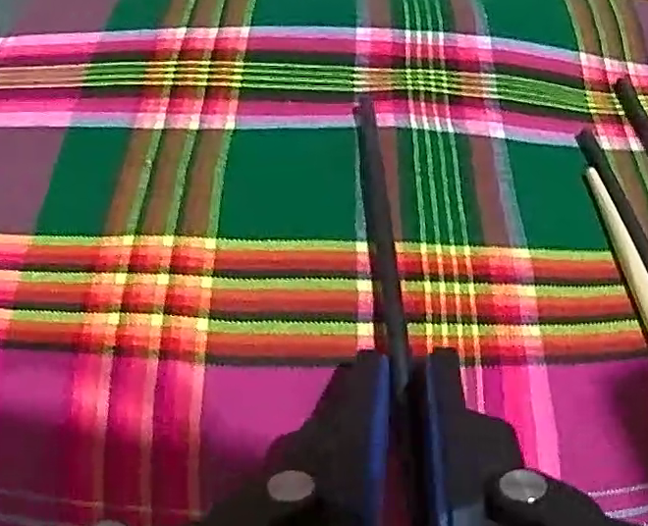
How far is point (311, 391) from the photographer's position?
0.415 ft

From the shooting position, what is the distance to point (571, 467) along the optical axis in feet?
0.392

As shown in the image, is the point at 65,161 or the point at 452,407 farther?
the point at 65,161

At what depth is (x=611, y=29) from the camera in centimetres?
18.9

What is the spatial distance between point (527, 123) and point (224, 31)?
98 millimetres

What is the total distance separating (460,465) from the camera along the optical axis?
3.36 inches

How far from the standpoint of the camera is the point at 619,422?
125mm

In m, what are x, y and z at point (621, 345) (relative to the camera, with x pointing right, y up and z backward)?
(0.072, -0.021, -0.134)

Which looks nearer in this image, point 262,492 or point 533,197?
point 262,492

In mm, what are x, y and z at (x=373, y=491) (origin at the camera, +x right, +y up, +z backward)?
(6, -33, -83)

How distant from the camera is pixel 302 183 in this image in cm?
15.2

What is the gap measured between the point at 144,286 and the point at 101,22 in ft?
0.327

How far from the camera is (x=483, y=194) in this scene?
0.503 ft

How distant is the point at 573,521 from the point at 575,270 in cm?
8.6

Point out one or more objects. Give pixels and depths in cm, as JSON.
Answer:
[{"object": "plaid tablecloth", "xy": [115, 125], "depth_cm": 15.8}, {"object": "black chopstick", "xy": [375, 224], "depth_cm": 14.7}]

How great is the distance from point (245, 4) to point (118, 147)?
2.69 inches

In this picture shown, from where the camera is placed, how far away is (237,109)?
0.163 meters
